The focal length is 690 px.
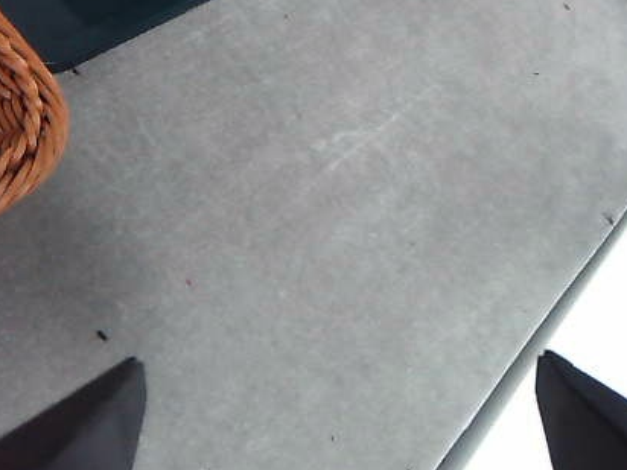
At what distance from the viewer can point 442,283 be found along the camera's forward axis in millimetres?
374

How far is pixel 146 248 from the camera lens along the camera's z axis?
31.3cm

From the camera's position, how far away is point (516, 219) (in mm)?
410

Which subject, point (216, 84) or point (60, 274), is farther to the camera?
point (216, 84)

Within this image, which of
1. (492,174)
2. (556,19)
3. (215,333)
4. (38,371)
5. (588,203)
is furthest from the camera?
(556,19)

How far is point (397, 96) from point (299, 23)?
0.231ft

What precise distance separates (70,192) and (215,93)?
89mm

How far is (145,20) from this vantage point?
1.119 feet

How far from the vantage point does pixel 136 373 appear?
12.1cm

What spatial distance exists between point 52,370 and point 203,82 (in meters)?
0.154

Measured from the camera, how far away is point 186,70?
0.347 m

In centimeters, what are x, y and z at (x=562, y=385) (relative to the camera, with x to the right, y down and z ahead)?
(3.8, 2.3, 10.6)

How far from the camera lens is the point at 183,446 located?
0.296 metres

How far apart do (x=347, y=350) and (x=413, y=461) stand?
6.2 cm

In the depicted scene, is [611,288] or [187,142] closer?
[187,142]

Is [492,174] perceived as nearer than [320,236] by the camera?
No

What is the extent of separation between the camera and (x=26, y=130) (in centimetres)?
24.4

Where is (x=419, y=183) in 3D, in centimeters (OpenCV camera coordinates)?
(6.0, -2.9, 38.7)

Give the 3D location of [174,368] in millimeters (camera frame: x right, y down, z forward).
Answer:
(-60, 58, 303)

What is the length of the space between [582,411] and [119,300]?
0.774 feet

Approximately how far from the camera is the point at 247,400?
0.313 meters

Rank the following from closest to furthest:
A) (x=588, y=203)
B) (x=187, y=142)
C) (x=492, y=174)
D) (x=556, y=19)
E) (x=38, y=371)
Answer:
1. (x=38, y=371)
2. (x=187, y=142)
3. (x=492, y=174)
4. (x=588, y=203)
5. (x=556, y=19)

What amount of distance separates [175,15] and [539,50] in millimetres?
251
